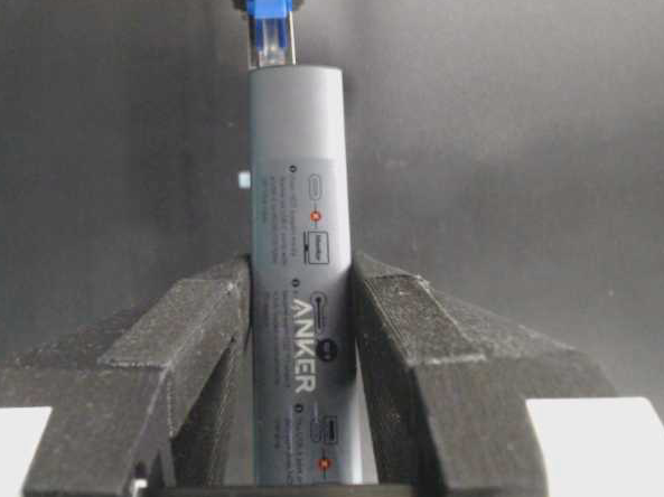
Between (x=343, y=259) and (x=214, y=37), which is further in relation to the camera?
(x=214, y=37)

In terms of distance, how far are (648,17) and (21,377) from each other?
9.02 inches

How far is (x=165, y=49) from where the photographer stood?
8.78 inches

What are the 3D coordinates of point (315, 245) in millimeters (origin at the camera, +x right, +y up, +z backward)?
(-4, 1, -153)

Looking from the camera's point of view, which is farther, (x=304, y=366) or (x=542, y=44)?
(x=542, y=44)

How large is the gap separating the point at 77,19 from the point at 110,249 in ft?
0.239

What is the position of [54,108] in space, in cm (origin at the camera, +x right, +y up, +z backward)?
(-8.7, 4.4, -22.0)

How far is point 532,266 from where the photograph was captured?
0.236m

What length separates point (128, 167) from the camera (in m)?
0.222

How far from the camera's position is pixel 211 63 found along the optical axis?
0.739 ft

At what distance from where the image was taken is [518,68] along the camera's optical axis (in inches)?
9.27

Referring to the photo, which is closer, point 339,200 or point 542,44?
point 339,200

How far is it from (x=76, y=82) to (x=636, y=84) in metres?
0.182

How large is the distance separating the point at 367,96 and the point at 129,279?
96 millimetres

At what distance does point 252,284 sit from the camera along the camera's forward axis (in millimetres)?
154

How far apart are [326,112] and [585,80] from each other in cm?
12.0

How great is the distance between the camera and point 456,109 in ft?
0.768

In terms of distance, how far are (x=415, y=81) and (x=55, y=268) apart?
0.424 ft

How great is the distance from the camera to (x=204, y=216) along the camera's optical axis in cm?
22.5

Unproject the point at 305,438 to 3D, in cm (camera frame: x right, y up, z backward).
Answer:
(-0.6, -3.9, -14.7)

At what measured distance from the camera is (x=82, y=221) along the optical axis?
22.0 cm
